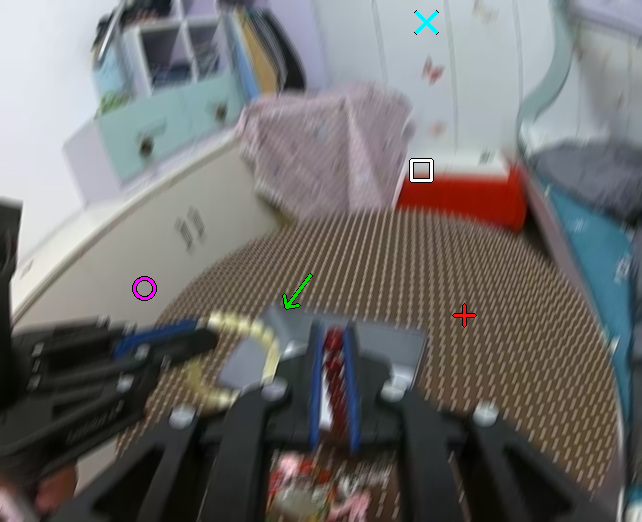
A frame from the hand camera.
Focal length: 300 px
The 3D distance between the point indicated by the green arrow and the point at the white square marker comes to fifty-four inches.
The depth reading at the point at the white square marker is fifty-six inches.
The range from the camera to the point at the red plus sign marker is eleven inches.
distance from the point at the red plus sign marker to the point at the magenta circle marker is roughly thirty-three inches
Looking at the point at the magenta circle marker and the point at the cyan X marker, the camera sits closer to the point at the magenta circle marker.
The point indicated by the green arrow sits ten inches from the camera.
